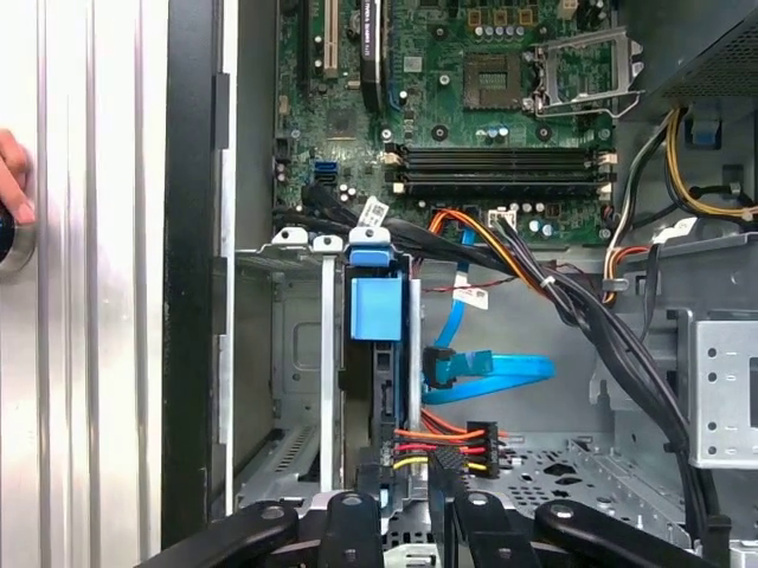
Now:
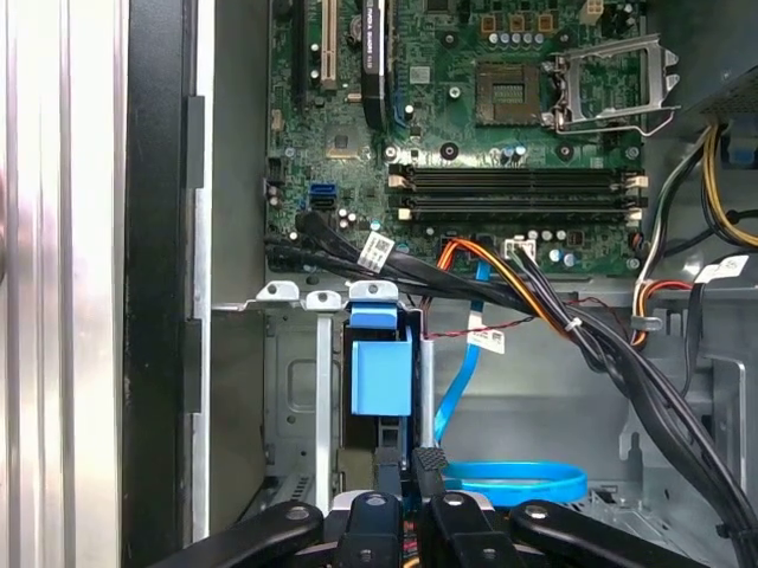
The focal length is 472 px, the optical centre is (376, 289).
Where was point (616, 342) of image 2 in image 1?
[584, 296]
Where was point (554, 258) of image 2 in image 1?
[534, 228]
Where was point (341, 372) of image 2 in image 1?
[342, 306]
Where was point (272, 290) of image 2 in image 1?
[285, 235]
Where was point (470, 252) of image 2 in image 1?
[458, 221]
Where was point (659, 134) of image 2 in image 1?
[627, 116]
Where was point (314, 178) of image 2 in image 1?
[317, 157]
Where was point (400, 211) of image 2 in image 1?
[395, 185]
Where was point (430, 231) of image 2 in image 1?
[422, 203]
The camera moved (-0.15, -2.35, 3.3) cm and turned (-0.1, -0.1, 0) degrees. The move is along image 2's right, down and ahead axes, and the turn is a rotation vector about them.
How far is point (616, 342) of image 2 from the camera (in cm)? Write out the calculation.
In image 1: (584, 296)
Lens distortion: small
With the camera's turn undone = (584, 296) rotated by (0.1, 0.1, 0) degrees = (585, 295)
Parallax in y = 295 − 342 = -47 px
Pixels from centre = 295 − 289 = 6 px
Depth = (focal length × move down − pixels from centre × move ahead) ÷ parallax = (472 × (-2.35) − 6 × 3.3) ÷ (-47) = (-1109.2 − 19.8) ÷ (-47) = -1129 ÷ (-47) = 24.0 cm
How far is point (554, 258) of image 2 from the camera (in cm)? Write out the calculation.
In image 1: (534, 228)
Lens distortion: small
With the camera's turn undone = (534, 228) rotated by (0.1, 0.1, 0) degrees = (535, 227)
Parallax in y = 227 − 258 = -31 px
Pixels from centre = 227 − 289 = -62 px
Depth = (focal length × move down − pixels from centre × move ahead) ÷ parallax = (472 × (-2.35) − (-62) × 3.3) ÷ (-31) = (-1109.2 − (-204.6)) ÷ (-31) = -904.6 ÷ (-31) = 29.2 cm
